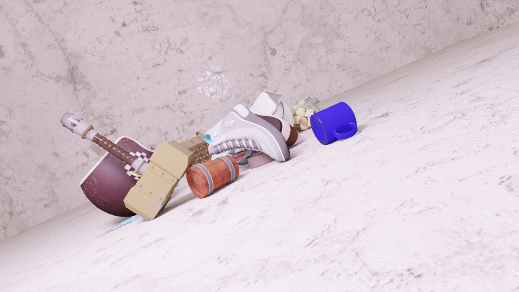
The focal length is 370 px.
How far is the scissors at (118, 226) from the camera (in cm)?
101.2
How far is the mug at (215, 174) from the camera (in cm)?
93.8
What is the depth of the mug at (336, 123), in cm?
89.2
